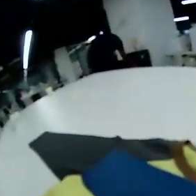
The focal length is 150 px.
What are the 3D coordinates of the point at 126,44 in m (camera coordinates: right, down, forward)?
(0.516, -1.124, 2.837)

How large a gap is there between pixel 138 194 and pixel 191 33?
2432 millimetres

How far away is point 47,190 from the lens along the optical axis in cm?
21.7

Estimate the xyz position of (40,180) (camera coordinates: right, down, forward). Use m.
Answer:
(-0.131, 0.158, 0.255)

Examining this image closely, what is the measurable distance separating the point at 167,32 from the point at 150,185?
129.29 inches

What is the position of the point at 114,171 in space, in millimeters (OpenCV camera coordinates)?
(22, 113, 206)

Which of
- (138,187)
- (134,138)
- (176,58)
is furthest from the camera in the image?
(176,58)

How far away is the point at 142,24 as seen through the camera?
2428 mm

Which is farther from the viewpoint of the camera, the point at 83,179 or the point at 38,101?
the point at 38,101

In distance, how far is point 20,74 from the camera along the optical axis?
4724mm

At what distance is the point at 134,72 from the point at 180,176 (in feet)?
3.243

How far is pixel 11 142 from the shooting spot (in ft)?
1.865

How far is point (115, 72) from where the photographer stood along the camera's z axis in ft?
4.590

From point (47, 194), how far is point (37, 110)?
2.725 ft

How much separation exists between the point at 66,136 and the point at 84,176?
0.638ft

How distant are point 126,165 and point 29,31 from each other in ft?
15.069

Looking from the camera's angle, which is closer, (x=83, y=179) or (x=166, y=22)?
(x=83, y=179)

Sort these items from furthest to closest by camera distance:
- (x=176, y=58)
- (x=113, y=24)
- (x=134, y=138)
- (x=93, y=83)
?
(x=113, y=24)
(x=176, y=58)
(x=93, y=83)
(x=134, y=138)

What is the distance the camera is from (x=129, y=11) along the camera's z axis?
254.1 cm

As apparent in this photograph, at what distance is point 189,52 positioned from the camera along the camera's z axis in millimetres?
1952

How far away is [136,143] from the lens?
25.4cm

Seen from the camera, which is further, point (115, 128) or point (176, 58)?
point (176, 58)

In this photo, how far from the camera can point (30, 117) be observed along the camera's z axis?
863mm
